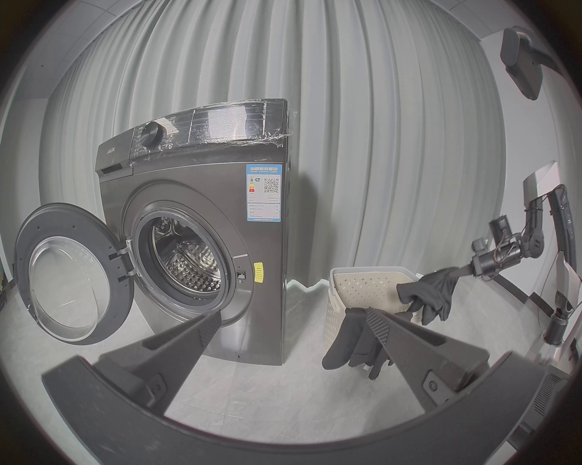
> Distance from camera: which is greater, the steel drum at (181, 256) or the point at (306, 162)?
the point at (306, 162)
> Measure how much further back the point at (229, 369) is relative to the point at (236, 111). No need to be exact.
approximately 25 cm
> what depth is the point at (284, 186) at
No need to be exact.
approximately 29 cm
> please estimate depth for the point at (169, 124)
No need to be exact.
approximately 24 cm
